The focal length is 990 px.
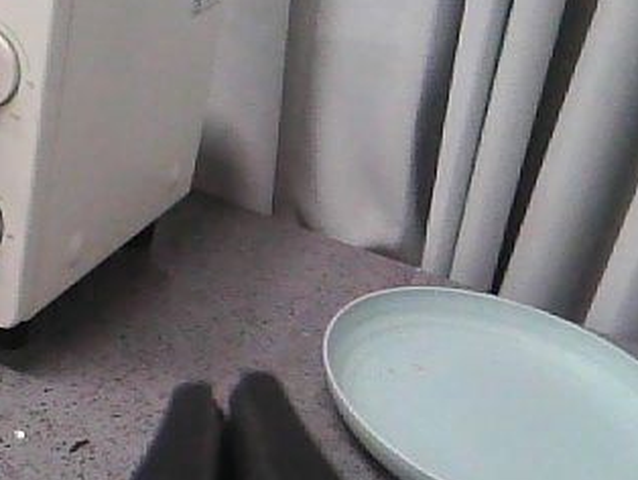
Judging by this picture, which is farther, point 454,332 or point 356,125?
point 356,125

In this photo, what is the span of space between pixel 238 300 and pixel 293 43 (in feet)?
0.689

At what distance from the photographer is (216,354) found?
54.7cm

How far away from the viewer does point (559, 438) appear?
545 millimetres

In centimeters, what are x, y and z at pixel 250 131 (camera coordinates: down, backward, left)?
(-7.8, -71.1, 4.9)

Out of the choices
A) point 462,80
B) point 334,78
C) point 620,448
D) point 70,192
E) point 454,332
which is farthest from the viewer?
point 334,78

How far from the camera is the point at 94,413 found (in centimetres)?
47.7

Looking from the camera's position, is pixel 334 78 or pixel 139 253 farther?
pixel 334 78

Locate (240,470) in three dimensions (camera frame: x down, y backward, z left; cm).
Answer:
(2.1, -9.2, 0.7)

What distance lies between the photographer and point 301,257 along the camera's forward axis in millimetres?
675

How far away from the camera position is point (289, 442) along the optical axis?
9.6cm

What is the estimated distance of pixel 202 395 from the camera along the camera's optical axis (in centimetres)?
10.9

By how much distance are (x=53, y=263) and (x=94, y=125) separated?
7.1 cm

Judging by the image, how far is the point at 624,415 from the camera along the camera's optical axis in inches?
22.51

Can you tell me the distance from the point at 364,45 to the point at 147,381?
0.301m

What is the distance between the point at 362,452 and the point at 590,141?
10.63 inches

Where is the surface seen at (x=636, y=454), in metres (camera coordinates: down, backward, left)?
(0.110, -0.545, -0.164)

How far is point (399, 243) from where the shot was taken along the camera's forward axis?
73.9 centimetres

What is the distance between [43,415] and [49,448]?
0.022 m

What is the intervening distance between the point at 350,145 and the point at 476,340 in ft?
0.612

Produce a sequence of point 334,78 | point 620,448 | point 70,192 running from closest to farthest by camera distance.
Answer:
1. point 70,192
2. point 620,448
3. point 334,78

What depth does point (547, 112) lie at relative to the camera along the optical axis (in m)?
0.672
